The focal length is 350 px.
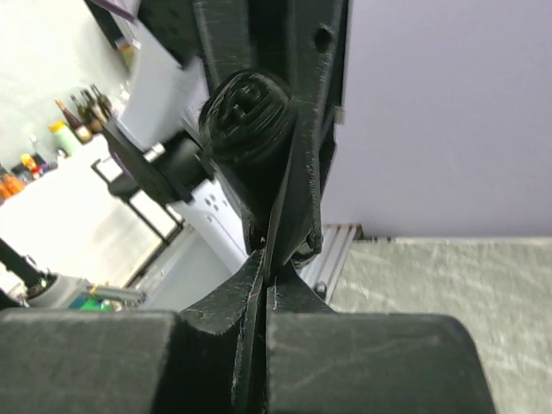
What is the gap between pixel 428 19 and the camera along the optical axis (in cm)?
49.8

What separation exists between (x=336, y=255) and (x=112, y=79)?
245.8 cm

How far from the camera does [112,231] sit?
7.725 feet

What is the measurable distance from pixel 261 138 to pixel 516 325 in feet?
1.87

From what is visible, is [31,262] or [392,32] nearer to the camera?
[392,32]

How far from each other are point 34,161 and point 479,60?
2522mm

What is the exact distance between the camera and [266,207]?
122mm

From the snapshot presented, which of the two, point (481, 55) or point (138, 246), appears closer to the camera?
point (481, 55)

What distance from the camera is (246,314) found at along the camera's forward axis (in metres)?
0.08

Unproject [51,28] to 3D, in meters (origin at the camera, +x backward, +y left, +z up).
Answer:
(-2.244, 1.440, 1.141)

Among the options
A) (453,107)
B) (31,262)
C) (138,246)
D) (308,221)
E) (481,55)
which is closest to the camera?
(308,221)

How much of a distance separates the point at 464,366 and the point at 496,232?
759 mm

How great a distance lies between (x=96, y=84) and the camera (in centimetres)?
247.8

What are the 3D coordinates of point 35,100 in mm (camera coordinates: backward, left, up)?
(-2230, 1530, 675)

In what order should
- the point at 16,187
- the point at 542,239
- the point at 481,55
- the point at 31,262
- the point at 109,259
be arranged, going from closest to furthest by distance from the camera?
1. the point at 481,55
2. the point at 542,239
3. the point at 31,262
4. the point at 16,187
5. the point at 109,259

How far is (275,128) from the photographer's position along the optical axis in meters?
0.11

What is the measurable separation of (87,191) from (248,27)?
95.12 inches

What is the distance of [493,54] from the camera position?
49.1 centimetres

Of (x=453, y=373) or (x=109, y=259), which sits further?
(x=109, y=259)

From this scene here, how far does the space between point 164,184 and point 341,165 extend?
15.80 inches

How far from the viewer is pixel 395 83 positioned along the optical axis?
1.877 feet

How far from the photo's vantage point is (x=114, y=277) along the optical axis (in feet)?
7.73

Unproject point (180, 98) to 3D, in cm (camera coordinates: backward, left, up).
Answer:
(-35.4, 9.6, 11.0)
